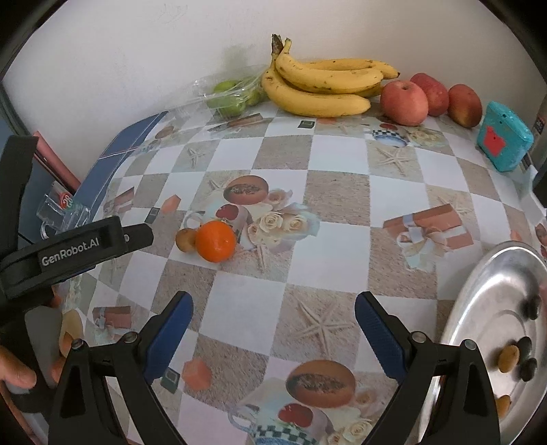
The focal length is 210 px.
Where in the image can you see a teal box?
(504, 140)

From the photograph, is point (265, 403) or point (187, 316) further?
point (265, 403)

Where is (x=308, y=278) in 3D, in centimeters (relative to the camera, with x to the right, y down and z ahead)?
(2.9, 3.5, 16.9)

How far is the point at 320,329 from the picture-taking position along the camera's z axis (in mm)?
147

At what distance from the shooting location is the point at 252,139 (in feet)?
0.875

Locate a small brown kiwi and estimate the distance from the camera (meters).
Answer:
(185, 240), 0.192 meters

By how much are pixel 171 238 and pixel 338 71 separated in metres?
0.312

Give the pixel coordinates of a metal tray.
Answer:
(478, 308)

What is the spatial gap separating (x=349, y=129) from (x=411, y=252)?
0.176 meters

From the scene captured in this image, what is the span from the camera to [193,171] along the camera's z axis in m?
0.266

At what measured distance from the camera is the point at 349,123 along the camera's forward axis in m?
0.247

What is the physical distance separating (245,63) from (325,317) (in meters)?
0.461

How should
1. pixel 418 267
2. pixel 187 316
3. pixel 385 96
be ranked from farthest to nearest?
pixel 385 96, pixel 418 267, pixel 187 316

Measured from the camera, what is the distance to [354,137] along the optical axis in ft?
0.751

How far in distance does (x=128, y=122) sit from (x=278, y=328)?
731 millimetres

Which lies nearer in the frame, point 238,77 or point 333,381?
point 333,381

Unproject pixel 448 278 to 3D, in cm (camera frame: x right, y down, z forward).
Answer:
(15.6, 3.8, 13.4)

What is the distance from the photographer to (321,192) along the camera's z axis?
204mm

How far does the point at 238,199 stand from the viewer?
8.83 inches

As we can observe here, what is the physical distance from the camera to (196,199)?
0.793 feet
